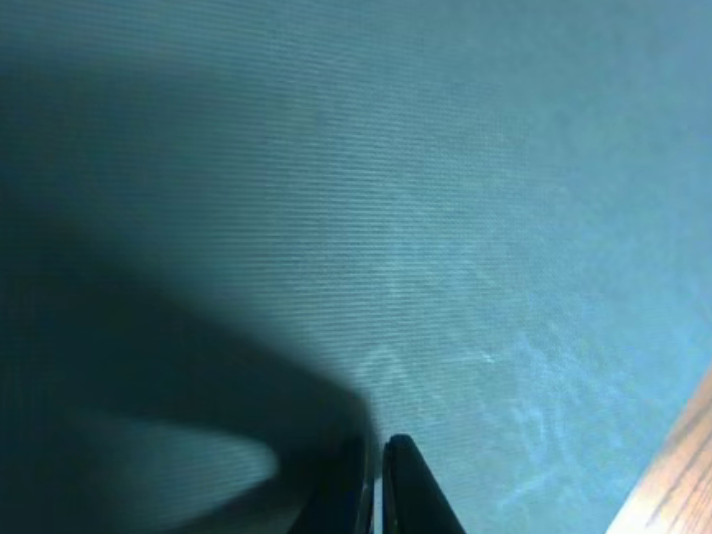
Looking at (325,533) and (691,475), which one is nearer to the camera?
(325,533)

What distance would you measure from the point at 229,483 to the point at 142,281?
35 millimetres

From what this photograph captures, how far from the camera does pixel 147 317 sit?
82 millimetres

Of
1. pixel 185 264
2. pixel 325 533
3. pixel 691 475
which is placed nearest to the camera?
pixel 325 533

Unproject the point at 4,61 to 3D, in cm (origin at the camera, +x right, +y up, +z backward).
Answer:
(-4.6, 2.7, -7.2)

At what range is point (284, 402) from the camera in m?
0.090

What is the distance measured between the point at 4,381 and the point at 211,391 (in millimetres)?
28

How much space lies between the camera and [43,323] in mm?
76

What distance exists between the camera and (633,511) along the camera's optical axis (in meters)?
0.248

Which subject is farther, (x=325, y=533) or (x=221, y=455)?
(x=221, y=455)

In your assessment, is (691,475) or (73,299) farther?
(691,475)

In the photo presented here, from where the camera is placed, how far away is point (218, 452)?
86 millimetres

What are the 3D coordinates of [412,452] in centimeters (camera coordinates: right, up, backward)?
(0.9, -3.0, -8.5)

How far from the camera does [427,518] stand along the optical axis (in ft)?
0.215

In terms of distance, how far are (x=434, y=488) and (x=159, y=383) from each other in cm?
4.4

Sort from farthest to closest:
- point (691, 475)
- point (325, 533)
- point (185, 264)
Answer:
point (691, 475)
point (185, 264)
point (325, 533)

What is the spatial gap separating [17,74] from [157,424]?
5.3cm

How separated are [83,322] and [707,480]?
310 millimetres

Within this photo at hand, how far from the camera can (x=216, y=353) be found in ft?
0.282

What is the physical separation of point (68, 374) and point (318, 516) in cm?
4.2

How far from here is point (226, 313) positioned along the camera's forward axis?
86mm

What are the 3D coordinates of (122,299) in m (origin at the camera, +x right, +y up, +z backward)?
(-0.035, -0.005, -0.080)

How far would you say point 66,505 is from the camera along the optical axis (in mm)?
79
